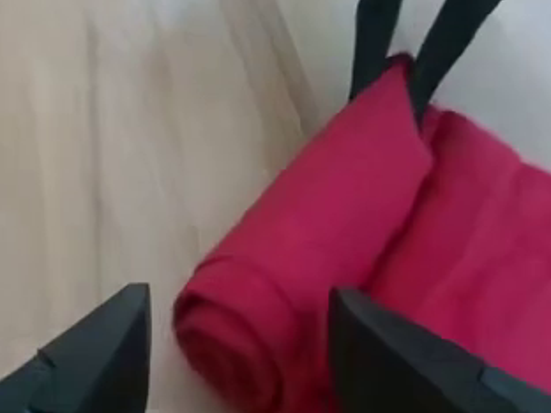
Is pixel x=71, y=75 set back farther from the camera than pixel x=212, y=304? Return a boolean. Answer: True
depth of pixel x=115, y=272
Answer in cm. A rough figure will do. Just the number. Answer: 14
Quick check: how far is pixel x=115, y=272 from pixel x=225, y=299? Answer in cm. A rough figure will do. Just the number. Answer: 4
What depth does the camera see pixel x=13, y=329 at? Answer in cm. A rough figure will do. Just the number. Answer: 12
